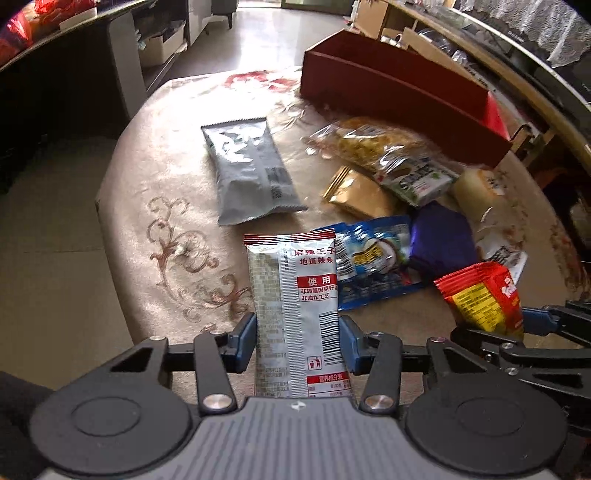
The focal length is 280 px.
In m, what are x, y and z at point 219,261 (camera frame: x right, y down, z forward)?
(-0.058, 0.003, 0.197)

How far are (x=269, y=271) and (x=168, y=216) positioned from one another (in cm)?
11.9

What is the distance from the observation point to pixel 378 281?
0.20m

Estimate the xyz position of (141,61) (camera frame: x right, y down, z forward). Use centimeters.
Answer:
(-48.9, -60.9, 58.8)

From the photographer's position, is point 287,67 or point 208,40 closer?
point 287,67

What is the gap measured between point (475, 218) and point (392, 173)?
10.0 cm

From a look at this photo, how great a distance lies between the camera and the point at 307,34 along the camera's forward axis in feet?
4.15

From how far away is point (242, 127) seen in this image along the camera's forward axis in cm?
25.3

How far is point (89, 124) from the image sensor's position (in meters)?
0.42

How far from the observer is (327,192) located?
0.762ft

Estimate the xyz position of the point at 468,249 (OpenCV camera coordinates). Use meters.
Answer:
(0.152, -0.006, 0.211)

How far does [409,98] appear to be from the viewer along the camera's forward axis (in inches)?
10.06

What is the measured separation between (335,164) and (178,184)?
5.95 inches

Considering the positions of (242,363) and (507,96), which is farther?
(507,96)

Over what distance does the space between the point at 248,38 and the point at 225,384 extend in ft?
5.31

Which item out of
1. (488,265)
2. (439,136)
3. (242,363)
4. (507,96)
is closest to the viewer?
(242,363)

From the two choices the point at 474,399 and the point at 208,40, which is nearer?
the point at 474,399

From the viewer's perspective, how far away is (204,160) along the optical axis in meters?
0.24

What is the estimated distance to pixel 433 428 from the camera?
0.151ft

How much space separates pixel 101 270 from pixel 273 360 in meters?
0.49

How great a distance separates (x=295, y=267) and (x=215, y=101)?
0.871 feet

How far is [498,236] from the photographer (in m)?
0.24

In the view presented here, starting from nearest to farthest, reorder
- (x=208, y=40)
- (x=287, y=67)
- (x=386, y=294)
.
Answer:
(x=386, y=294), (x=287, y=67), (x=208, y=40)
